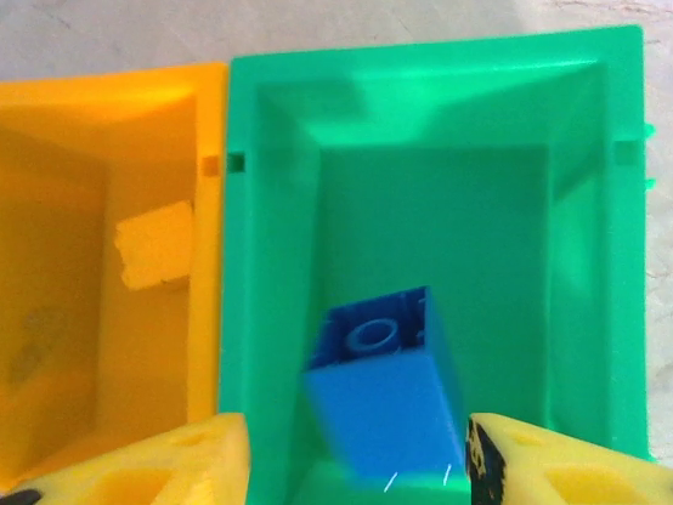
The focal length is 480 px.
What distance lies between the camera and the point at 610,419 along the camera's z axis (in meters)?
0.12

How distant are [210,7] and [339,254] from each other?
14.6 centimetres

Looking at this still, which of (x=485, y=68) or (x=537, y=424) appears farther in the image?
(x=537, y=424)

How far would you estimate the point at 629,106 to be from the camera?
4.87 inches

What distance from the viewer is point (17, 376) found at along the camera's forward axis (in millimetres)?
206

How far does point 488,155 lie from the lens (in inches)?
8.08

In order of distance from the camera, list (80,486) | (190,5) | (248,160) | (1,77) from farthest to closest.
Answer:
(1,77) > (190,5) > (248,160) > (80,486)

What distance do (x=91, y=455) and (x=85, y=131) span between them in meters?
0.15

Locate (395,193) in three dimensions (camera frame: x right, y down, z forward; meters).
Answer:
(0.027, -0.027, 0.216)

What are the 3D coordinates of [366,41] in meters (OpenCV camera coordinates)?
(0.014, -0.099, 0.225)

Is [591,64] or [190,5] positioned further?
[190,5]

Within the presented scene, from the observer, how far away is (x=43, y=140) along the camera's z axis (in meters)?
0.21

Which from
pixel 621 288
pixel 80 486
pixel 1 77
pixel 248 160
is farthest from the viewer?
pixel 1 77

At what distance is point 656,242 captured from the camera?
7.43 inches

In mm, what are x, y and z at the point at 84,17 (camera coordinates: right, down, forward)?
(-141, -131, 270)

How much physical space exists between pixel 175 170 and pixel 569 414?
0.21 meters

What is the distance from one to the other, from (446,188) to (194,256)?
0.11 metres

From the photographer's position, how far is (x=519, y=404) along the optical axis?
0.20 metres

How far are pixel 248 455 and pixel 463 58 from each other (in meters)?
0.12

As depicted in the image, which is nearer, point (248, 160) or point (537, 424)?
point (248, 160)

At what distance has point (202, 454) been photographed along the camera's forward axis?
0.07 m

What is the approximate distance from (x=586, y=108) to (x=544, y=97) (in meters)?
0.01

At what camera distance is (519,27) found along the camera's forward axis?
207 millimetres
